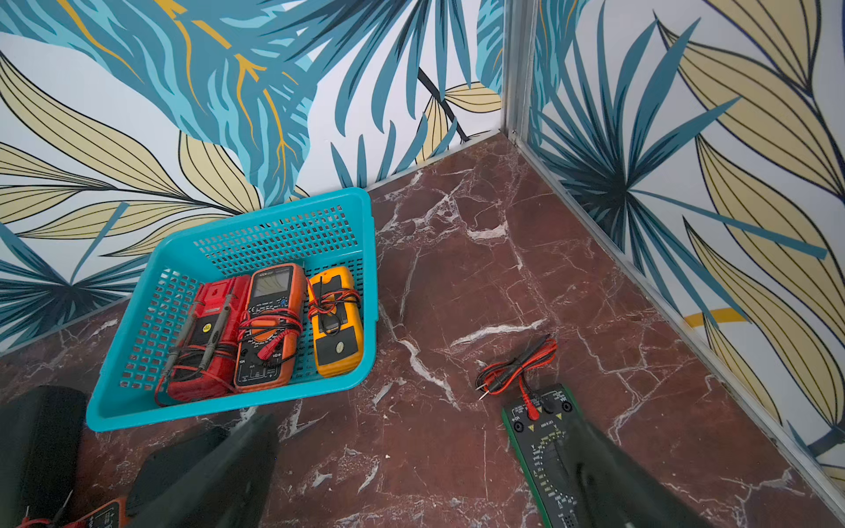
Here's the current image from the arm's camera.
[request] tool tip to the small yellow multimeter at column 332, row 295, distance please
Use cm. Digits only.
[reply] 35.1
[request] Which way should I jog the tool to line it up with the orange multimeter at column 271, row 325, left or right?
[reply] left
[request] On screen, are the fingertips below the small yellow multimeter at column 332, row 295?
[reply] Yes
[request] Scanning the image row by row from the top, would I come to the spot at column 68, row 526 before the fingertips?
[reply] No
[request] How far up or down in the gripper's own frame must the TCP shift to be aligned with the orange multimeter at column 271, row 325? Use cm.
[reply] down: 17.3
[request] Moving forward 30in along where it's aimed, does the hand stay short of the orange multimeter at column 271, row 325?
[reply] No
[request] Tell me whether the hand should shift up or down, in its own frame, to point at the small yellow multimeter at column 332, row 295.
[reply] down
